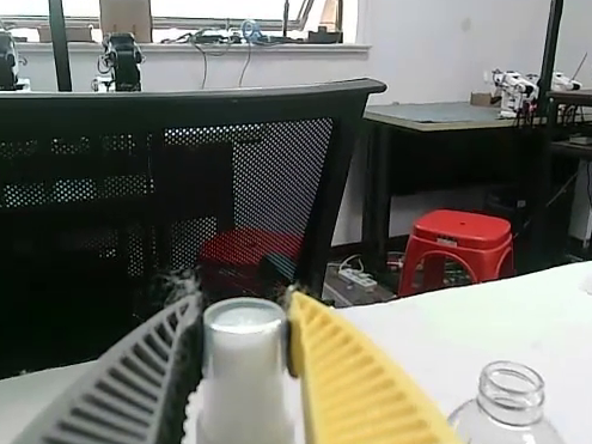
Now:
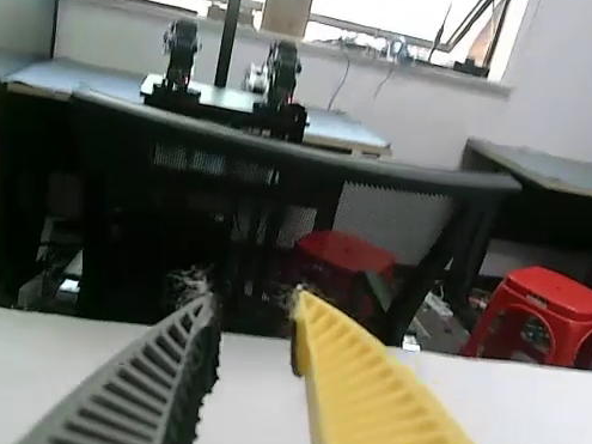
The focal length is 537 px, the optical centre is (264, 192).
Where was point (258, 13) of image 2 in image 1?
[97, 28]
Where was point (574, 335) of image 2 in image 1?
[490, 264]
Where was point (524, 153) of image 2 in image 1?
[396, 107]
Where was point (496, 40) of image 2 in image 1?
[341, 3]
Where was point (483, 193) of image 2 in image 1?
[352, 110]
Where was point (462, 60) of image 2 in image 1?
[315, 29]
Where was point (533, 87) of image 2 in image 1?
[387, 42]
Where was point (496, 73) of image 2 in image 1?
[350, 34]
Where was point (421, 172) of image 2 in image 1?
[273, 99]
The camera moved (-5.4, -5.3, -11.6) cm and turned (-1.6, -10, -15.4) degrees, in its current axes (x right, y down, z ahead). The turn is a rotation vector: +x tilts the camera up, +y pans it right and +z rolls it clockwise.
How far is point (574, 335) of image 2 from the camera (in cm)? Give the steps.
Same point in image 1: (490, 264)
Lens distortion: small
With the camera's turn undone = (490, 264) rotated by (1.6, 10, 15.4) degrees = (579, 330)
Disparity in x = 579 - 574 = 5 px, too small to triangulate
Depth by eye ≈ 160.8 cm
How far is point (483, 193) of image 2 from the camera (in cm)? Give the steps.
Same point in image 1: (352, 110)
Lens distortion: small
With the camera's turn undone = (352, 110) rotated by (1.6, 10, 15.4) degrees = (474, 131)
Disparity in y = 131 - 193 = -62 px
Pixels from centre = 131 - 192 = -61 px
Depth = (focal length × move down - pixels from centre × move ahead) / disparity = (537 × (-5.3) - (-61) × (-11.6)) / (-62) = (-2846.1 - 707.6) / (-62) = -3553.7 / (-62) = 57.3 cm
